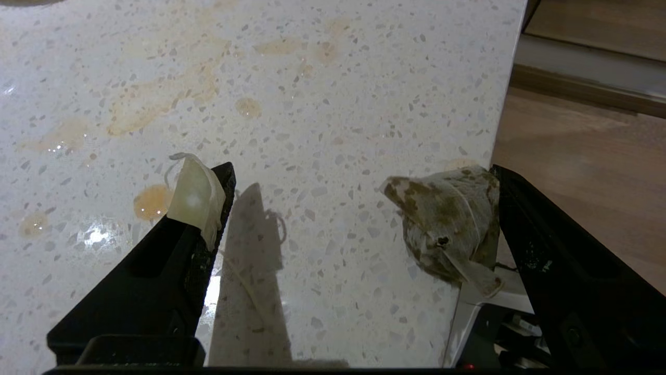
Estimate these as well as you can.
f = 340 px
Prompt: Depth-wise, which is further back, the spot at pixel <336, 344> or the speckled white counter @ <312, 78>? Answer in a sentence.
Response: In terms of distance to the camera, between the spot at pixel <336, 344> and the speckled white counter @ <312, 78> the larger belongs to the speckled white counter @ <312, 78>.

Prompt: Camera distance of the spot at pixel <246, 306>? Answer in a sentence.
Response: Measured from the camera, the spot at pixel <246, 306> is 117 millimeters away.

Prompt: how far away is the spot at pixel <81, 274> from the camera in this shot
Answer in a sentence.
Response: From the viewpoint of this photo, the spot at pixel <81, 274> is 123 millimeters away.

